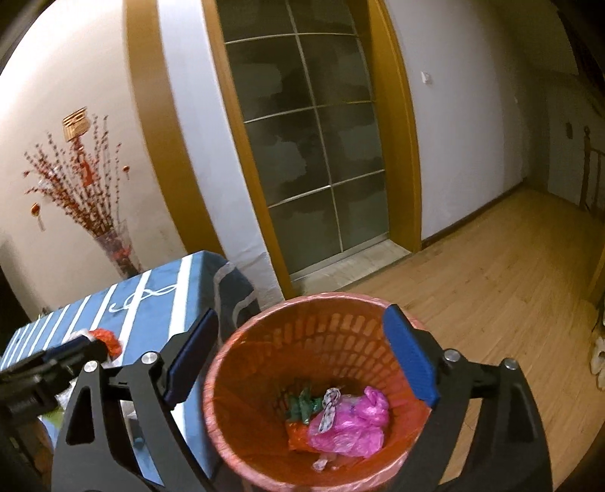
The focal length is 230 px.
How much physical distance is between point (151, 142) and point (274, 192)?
0.768 meters

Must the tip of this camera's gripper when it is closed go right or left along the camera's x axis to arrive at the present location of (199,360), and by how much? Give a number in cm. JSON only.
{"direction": "left", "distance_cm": 4.7}

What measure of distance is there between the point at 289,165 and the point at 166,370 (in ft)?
4.467

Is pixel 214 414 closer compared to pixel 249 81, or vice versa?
pixel 214 414

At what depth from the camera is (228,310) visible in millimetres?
573

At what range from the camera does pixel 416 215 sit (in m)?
1.434

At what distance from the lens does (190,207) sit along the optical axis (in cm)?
91.9

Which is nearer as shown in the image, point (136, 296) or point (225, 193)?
point (136, 296)

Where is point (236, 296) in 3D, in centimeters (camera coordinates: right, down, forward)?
(-19.3, 14.9, 66.7)

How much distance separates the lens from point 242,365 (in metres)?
0.300

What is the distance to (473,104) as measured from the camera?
4.217 ft

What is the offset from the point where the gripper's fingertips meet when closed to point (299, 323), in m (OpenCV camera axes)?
(-0.005, 0.087, 0.228)

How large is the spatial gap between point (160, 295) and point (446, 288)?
143.1 centimetres

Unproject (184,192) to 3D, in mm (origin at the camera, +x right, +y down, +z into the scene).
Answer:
(-498, -226, 884)

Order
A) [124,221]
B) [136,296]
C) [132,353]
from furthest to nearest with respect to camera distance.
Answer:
[124,221], [136,296], [132,353]

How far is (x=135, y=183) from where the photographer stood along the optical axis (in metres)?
0.785

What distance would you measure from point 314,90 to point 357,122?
1.185 ft

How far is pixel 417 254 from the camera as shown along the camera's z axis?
61.90 inches

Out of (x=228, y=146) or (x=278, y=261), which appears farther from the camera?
(x=278, y=261)

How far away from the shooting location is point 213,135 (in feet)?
2.785

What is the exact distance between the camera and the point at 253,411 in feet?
0.921

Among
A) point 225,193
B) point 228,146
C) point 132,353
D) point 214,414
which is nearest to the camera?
point 214,414

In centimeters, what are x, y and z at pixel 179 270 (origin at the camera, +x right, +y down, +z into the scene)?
(-29.3, 5.7, 50.6)

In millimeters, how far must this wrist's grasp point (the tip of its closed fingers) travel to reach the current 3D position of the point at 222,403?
212

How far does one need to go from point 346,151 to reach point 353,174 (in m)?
0.167

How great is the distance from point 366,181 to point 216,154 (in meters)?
1.052

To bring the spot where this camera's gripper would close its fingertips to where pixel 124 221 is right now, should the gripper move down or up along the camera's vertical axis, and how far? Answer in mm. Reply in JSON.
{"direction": "up", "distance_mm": 115}
